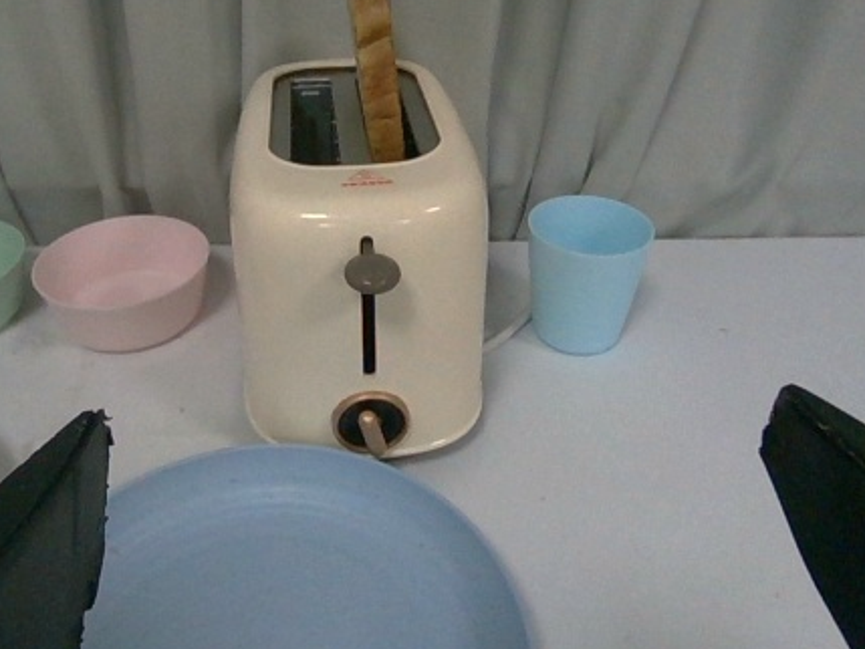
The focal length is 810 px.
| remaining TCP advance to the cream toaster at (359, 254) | 0.229 m |
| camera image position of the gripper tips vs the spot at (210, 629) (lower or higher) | higher |
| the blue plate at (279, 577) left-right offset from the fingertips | left 0.037 m |
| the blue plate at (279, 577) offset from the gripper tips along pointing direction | 0.166 m |
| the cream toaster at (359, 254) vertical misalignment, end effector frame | down 0.116 m |
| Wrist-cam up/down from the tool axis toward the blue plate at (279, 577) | down |
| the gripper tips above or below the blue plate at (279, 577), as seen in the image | above |
